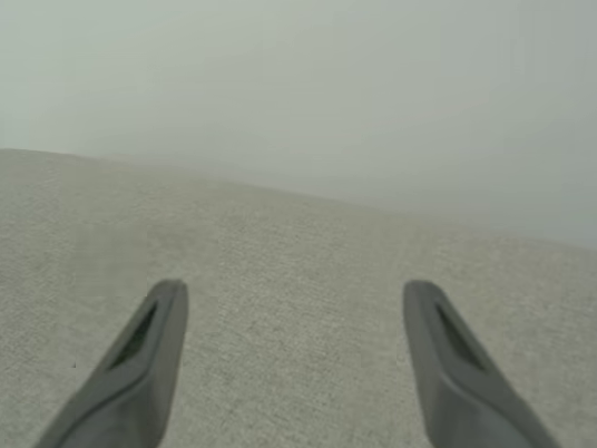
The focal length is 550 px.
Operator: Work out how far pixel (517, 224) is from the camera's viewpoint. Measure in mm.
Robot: Around 502 millimetres
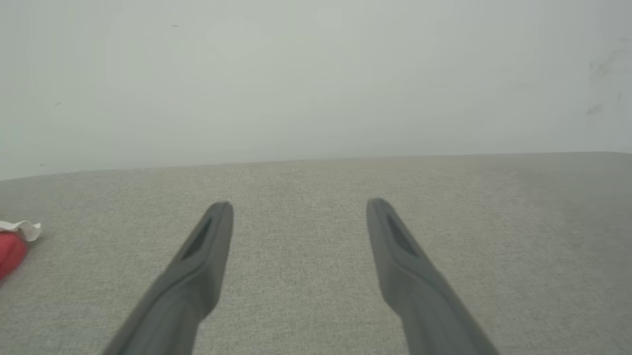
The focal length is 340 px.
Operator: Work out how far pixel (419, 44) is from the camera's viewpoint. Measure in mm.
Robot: Around 603 millimetres
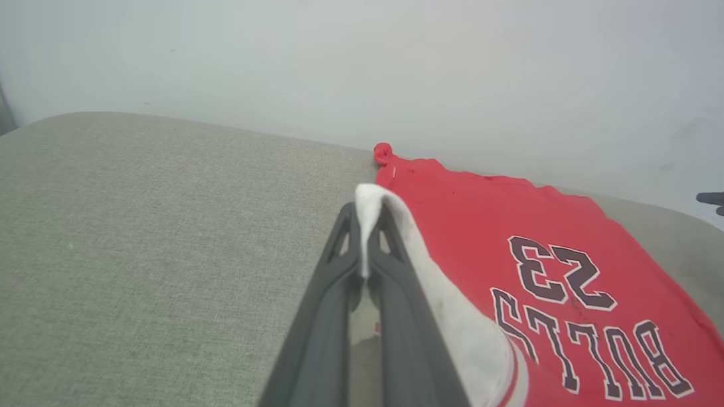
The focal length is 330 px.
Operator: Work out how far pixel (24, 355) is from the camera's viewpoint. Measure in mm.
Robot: Around 182 millimetres
